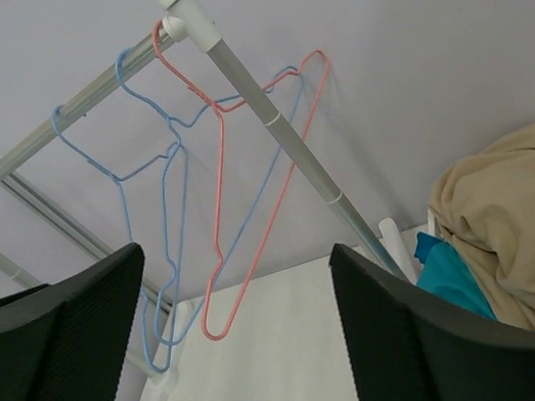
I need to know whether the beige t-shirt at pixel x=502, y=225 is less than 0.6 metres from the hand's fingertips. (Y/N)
Y

